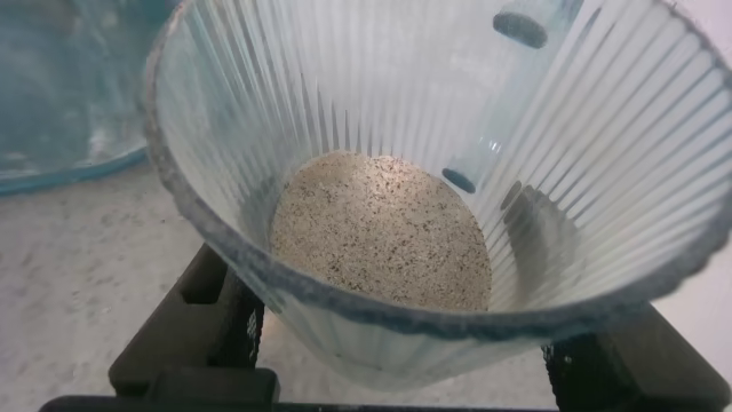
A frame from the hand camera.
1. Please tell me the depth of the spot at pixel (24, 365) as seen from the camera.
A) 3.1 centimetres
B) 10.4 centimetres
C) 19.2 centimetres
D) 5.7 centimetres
C)
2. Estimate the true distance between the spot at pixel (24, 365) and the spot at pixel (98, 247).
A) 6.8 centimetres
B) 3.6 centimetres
A)
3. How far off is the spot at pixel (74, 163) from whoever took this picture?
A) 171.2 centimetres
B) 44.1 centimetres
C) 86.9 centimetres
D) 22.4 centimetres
D)
